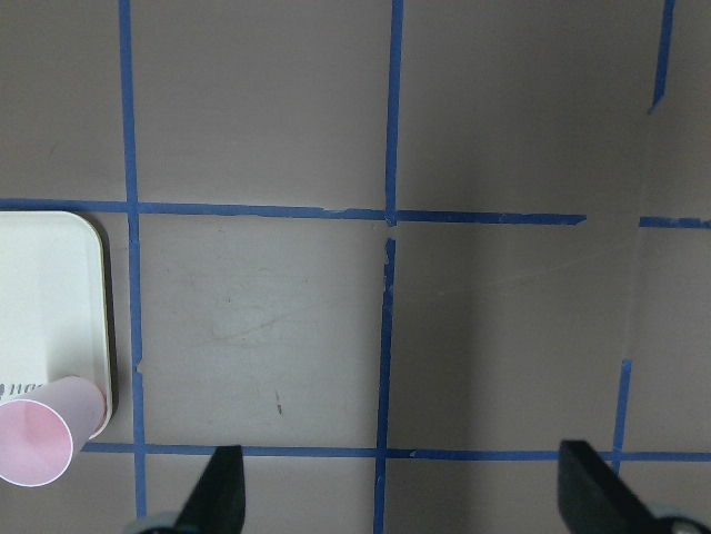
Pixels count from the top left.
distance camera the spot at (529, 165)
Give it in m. 0.481 m.
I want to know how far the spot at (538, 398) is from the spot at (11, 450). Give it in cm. 48.4 cm.
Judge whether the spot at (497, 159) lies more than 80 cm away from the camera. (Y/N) N.
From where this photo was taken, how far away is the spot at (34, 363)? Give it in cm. 49.7 cm.
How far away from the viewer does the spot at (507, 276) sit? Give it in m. 0.497 m.
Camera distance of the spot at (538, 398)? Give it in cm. 51.6 cm.
